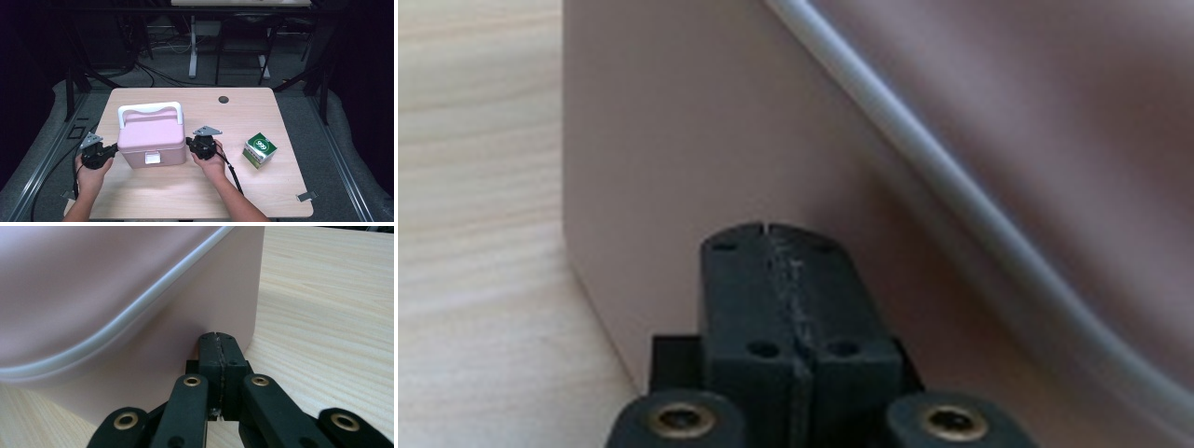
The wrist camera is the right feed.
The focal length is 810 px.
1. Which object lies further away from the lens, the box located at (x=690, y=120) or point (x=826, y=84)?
The box located at (x=690, y=120).
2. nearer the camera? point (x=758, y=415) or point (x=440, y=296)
Point (x=758, y=415).
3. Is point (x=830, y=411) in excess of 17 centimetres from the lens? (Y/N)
N.
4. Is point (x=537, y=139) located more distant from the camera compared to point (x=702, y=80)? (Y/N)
Y.
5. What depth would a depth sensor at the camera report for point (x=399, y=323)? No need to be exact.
19 centimetres.
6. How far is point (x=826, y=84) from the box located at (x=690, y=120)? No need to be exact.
5 centimetres.
